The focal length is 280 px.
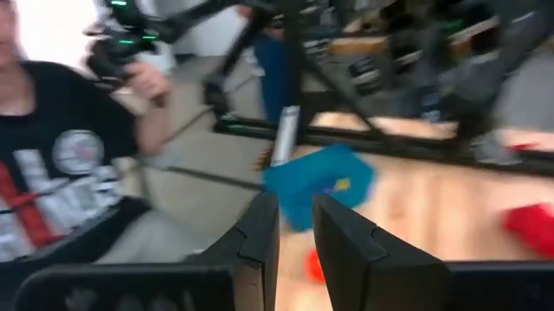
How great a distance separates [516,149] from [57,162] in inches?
37.06

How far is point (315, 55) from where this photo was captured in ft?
1.961

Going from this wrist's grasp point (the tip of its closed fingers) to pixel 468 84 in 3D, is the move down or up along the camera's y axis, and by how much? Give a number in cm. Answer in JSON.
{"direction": "up", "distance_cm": 14.6}

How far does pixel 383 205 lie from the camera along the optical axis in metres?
0.520

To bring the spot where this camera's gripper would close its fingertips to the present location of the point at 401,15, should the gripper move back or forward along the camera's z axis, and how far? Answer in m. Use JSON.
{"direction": "forward", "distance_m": 0.255}

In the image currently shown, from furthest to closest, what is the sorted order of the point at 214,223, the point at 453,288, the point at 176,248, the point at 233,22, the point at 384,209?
the point at 233,22, the point at 214,223, the point at 176,248, the point at 384,209, the point at 453,288

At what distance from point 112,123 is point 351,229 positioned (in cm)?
77.5

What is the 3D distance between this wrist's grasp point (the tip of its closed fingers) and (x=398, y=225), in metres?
0.432

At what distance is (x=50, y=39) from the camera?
230.2 cm

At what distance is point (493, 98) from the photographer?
1.642ft

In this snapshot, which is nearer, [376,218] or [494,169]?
[376,218]

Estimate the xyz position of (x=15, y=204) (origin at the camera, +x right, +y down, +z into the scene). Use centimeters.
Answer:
(-49.7, 9.7, 53.3)

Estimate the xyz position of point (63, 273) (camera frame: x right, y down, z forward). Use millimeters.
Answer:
(-27, 15, 35)

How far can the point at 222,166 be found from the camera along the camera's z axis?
2.082 metres

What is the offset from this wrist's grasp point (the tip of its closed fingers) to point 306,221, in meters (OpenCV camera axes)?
(0.042, 0.097, 0.369)

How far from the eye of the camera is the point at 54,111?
58.3cm

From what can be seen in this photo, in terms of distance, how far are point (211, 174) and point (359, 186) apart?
163.4cm

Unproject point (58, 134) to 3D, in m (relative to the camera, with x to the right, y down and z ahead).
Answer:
(-0.460, -0.041, 0.591)

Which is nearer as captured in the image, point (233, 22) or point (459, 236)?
point (459, 236)

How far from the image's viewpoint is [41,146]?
563mm

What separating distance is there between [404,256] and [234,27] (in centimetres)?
445.8

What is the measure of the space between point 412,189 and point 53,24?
2970mm

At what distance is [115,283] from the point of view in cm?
3.6

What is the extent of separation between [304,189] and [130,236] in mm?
500

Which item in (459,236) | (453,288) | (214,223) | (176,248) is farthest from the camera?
(214,223)

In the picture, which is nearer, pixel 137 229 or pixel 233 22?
pixel 137 229

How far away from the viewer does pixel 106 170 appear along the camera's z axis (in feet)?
2.279
